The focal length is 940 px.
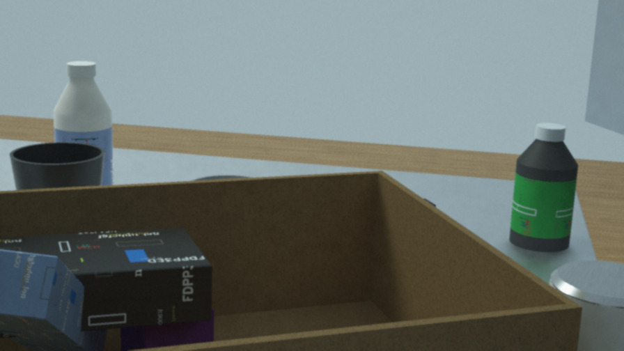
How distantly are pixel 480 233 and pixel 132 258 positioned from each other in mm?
494

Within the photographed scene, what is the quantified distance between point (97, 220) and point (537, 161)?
0.46m

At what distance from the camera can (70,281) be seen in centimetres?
57.3

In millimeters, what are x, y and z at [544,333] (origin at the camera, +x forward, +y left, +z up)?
(530, -131, -89)

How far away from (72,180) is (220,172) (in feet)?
1.32

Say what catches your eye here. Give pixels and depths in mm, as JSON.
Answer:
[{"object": "bottle", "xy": [544, 192], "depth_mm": 963}]

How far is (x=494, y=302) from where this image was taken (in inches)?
24.32

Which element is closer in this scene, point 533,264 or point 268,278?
point 268,278

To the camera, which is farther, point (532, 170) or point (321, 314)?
point (532, 170)

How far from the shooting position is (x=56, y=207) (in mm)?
722

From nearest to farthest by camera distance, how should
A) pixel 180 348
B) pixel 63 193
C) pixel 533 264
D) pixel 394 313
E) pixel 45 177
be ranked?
1. pixel 180 348
2. pixel 63 193
3. pixel 394 313
4. pixel 45 177
5. pixel 533 264

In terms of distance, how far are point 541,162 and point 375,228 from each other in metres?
0.24

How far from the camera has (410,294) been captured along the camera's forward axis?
0.75 metres

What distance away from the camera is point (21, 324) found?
0.55m

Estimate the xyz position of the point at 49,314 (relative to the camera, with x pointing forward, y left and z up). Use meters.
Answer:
(0.533, 0.149, -0.079)

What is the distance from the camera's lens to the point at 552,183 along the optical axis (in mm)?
960

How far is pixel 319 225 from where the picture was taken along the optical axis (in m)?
0.80

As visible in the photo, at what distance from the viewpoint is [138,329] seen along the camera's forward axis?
66.1cm
